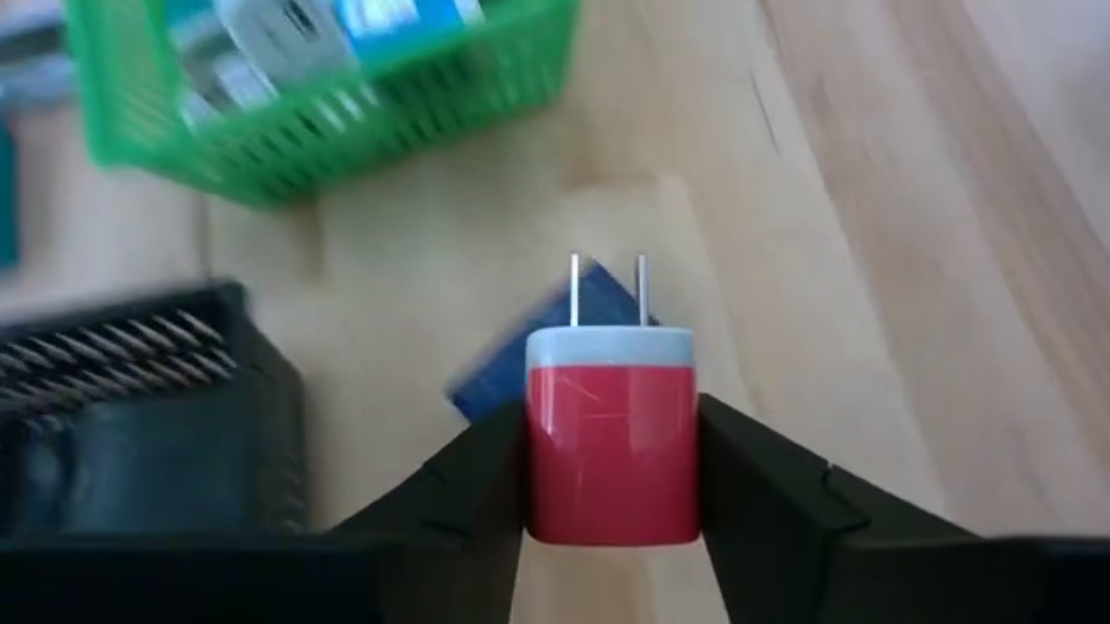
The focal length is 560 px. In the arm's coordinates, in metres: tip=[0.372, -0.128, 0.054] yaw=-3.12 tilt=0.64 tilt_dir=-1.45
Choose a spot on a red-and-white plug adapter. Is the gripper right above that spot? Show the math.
Red-and-white plug adapter: pixel (611, 427)
Where the gripper would land: (611, 416)
Offset right in the image ≈ -0.001 m
Offset up in the image ≈ -0.004 m
Image right, in the arm's axes = (cos(yaw), sin(yaw)) = (cos(-3.12), sin(-3.12)) = (-1.000, -0.022)
Image up, in the arm's axes = (-sin(yaw), cos(yaw)) = (0.022, -1.000)
Move = offset right × image right + offset up × image up = -0.001 × (-1.000, -0.022) + (-0.004) × (0.022, -1.000) = (0.001, 0.004) m
Target = tip + move = (0.372, -0.128) + (0.001, 0.004) = (0.373, -0.124) m
Length of the move = √(0.001² + 0.004²) = 0.004 m
Lined up (within 0.02 m)? 0.004 < 0.02, so yes
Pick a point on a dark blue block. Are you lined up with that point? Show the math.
Dark blue block: pixel (595, 300)
Where the gripper would land: (611, 416)
Offset right in the image ≈ -0.003 m
Offset up in the image ≈ 0.040 m
Image right, in the arm's axes = (cos(yaw), sin(yaw)) = (cos(-3.12), sin(-3.12)) = (-1.000, -0.022)
Image up, in the arm's axes = (-sin(yaw), cos(yaw)) = (0.022, -1.000)
Move = offset right × image right + offset up × image up = -0.003 × (-1.000, -0.022) + 0.040 × (0.022, -1.000) = (0.004, -0.040) m
Target = tip + move = (0.372, -0.128) + (0.004, -0.040) = (0.376, -0.168) m
Length of the move = √(0.004² + (-0.040)²) = 0.040 m
Lined up (within 0.02 m)? 0.040 ≥ 0.02, so no
